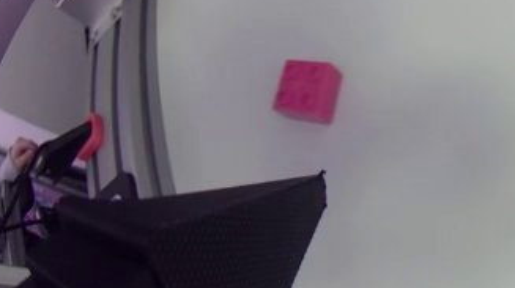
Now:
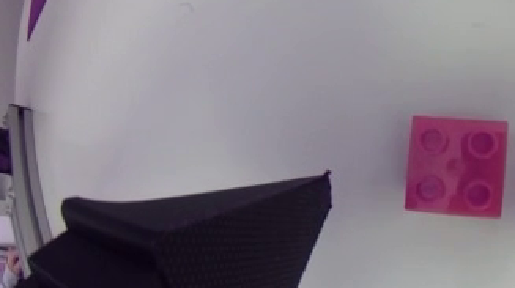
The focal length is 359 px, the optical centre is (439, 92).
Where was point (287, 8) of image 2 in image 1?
out of view
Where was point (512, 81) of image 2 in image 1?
out of view
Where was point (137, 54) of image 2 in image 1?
out of view
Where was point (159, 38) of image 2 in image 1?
out of view
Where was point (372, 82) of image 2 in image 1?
out of view
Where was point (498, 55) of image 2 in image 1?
out of view
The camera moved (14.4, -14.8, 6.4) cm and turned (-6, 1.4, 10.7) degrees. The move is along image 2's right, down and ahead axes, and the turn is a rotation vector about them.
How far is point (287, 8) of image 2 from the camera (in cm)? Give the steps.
In image 1: out of view, so can't triangulate
Depth by eye ≈ 15.8 cm
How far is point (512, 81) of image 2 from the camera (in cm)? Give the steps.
In image 1: out of view, so can't triangulate
Depth by eye ≈ 13.5 cm
